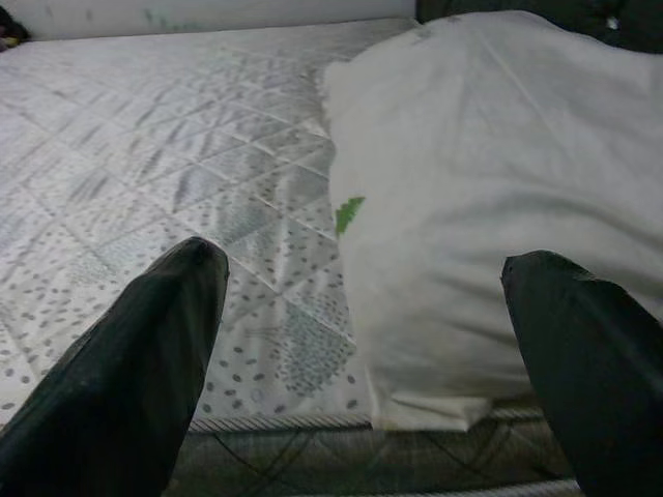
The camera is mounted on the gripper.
What is the distance between the camera and point (551, 180) (metres)? Return JSON.
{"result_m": 0.264}
How much further away from here is point (82, 101) than point (232, 154) (metres)? Return JSON.
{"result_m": 0.222}
What's the spatial distance between point (437, 350) and point (551, 180) (metres)? Return JSON.
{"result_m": 0.130}
